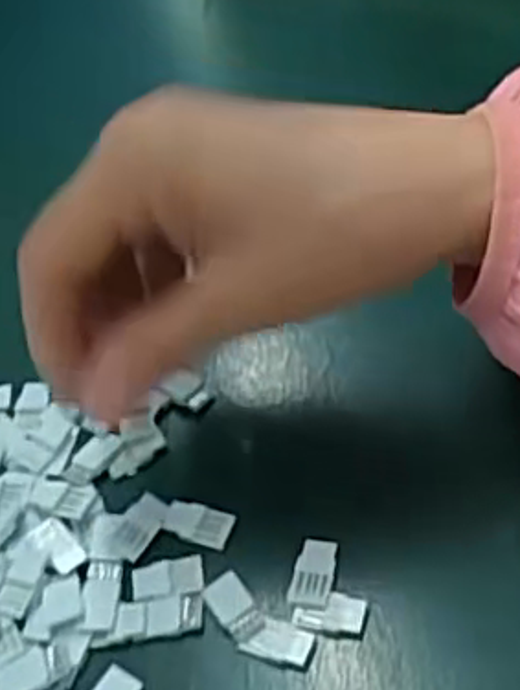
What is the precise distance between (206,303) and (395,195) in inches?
2.16

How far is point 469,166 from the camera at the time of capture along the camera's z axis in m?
0.263

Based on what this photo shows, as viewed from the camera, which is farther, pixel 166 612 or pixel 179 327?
pixel 166 612

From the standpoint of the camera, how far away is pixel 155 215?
0.262 metres

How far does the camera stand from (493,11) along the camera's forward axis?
1.674 ft

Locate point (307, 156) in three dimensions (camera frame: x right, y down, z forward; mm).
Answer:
(12, -47, 259)

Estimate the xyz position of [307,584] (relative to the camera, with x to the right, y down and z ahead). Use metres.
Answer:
(0.014, 0.069, 0.302)

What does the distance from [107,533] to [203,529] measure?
1.16 inches

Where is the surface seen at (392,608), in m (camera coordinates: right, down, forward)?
(0.038, 0.076, 0.299)

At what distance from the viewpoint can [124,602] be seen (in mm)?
309

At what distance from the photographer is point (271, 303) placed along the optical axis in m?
0.264

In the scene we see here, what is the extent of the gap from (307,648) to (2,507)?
109mm

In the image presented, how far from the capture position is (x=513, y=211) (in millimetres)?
261

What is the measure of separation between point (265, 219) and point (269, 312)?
0.026 metres

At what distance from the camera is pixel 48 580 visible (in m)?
0.316

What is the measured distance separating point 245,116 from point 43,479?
14.3 centimetres

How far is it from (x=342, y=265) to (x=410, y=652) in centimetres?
11.2

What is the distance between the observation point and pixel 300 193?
25.5 centimetres

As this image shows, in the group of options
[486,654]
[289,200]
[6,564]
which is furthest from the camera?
[6,564]

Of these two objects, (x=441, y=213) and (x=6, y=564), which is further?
(x=6, y=564)

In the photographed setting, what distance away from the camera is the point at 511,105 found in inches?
10.80

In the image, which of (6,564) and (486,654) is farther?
(6,564)

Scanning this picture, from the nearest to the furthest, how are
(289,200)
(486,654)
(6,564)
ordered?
1. (289,200)
2. (486,654)
3. (6,564)
